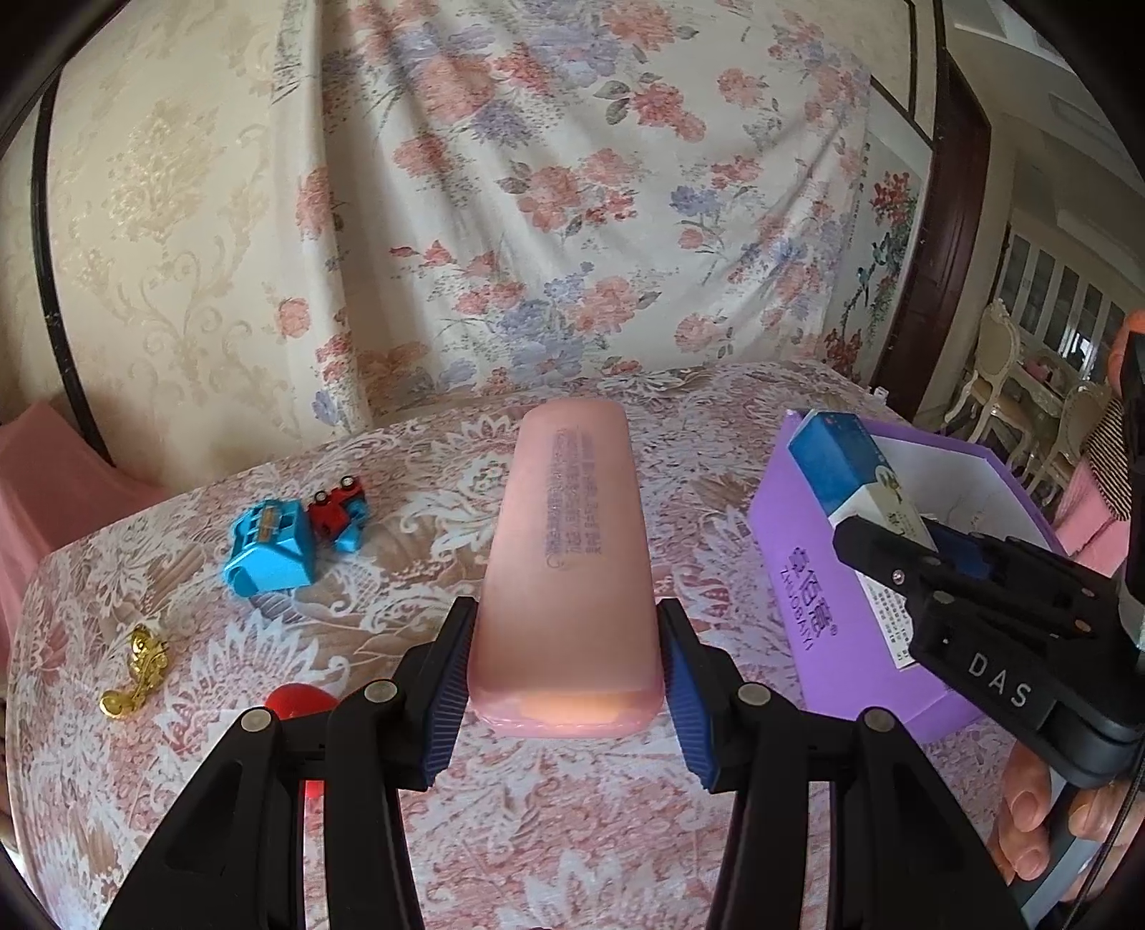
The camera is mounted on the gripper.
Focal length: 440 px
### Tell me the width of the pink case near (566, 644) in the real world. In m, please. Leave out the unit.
0.044

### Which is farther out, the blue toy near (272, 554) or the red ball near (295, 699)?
blue toy

